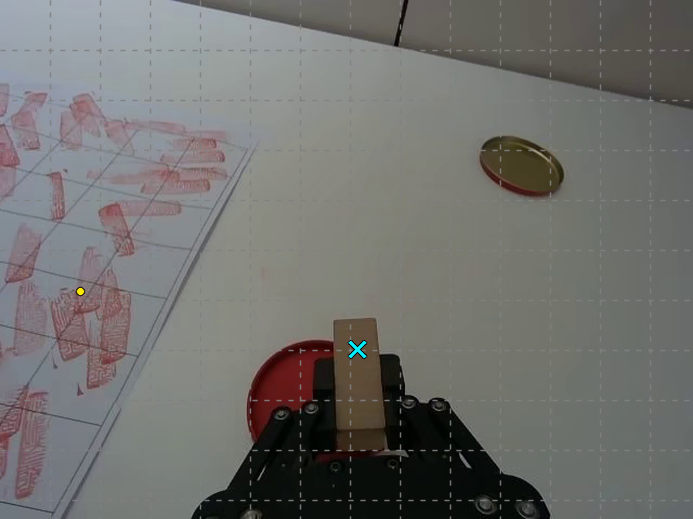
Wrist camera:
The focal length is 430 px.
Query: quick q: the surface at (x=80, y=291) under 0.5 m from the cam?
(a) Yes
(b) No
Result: (a)
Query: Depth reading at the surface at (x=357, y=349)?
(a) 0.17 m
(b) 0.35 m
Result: (a)
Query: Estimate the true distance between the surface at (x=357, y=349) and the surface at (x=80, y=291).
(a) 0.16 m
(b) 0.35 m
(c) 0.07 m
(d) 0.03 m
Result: (a)
